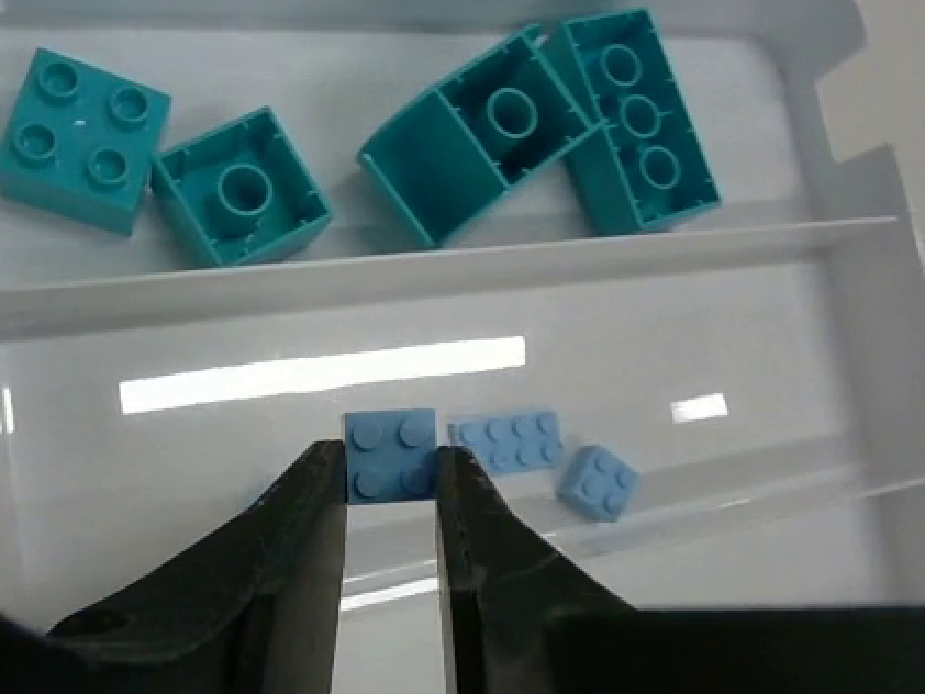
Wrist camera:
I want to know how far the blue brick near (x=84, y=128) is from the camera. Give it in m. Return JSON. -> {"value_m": 0.195}
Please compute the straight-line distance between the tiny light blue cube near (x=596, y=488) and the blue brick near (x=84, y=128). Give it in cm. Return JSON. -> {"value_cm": 15.8}
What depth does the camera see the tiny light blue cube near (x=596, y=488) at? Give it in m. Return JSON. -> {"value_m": 0.236}
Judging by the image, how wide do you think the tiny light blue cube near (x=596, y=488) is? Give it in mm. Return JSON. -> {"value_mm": 19}
